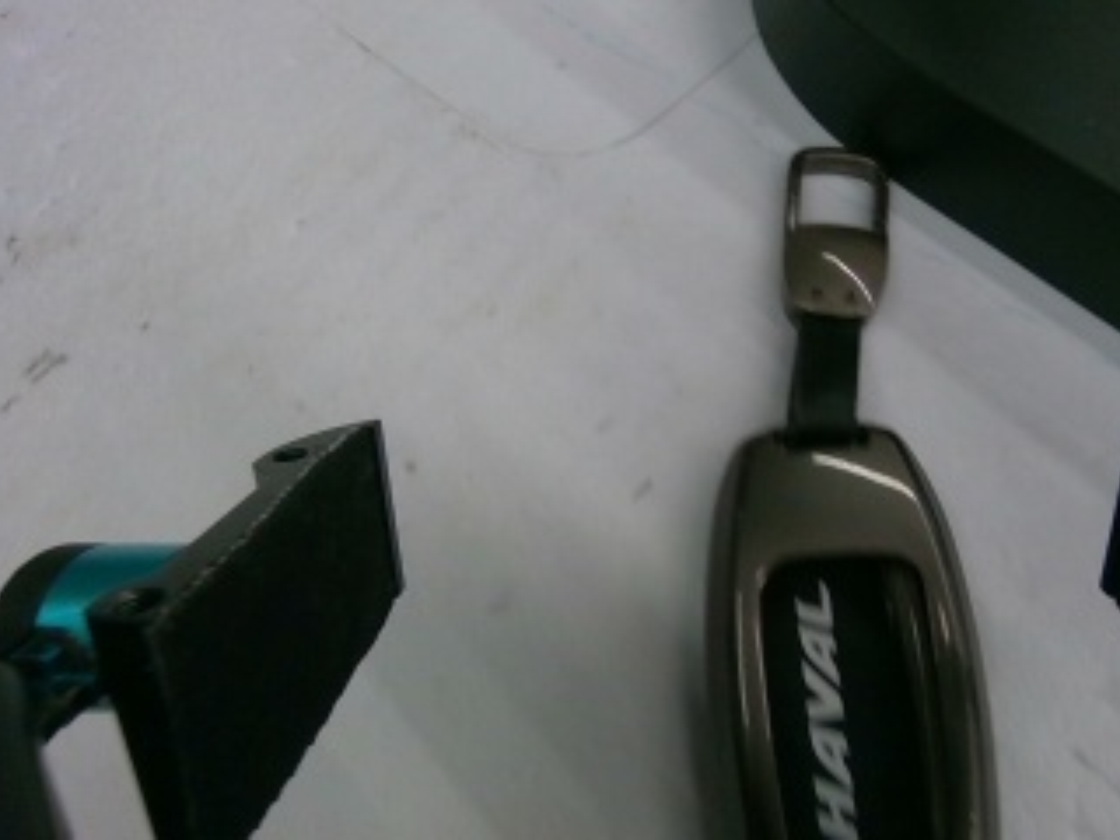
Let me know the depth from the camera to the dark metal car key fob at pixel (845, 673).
4.5 in
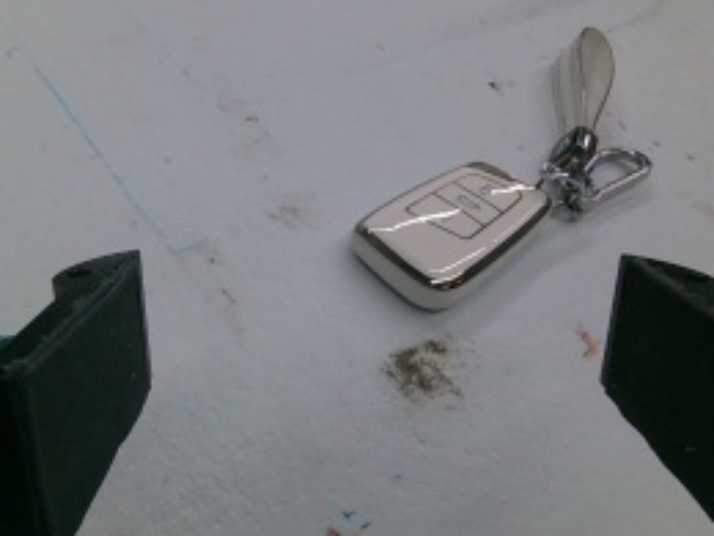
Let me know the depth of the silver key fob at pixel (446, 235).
7.6 in
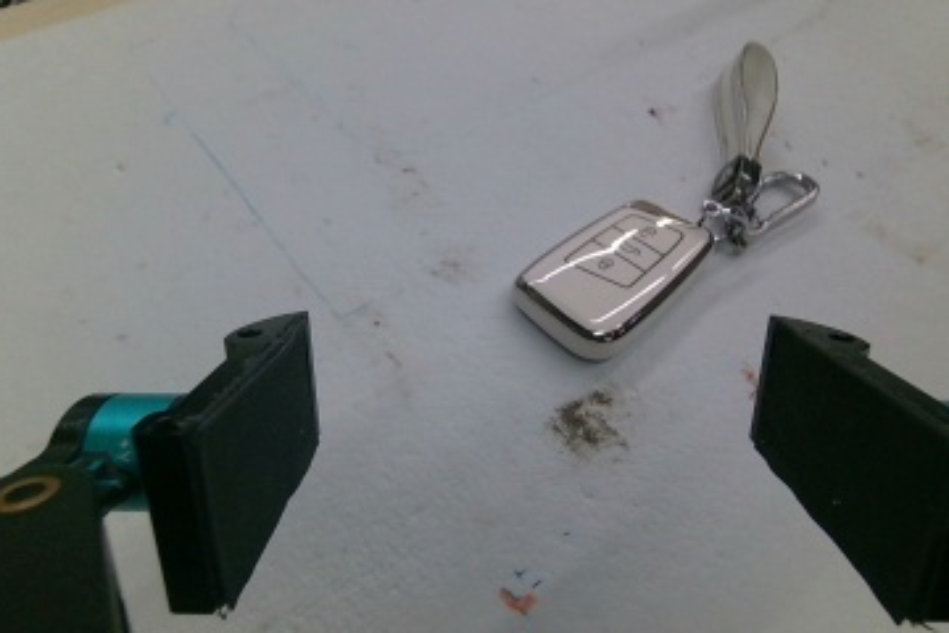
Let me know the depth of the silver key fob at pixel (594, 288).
7.2 in
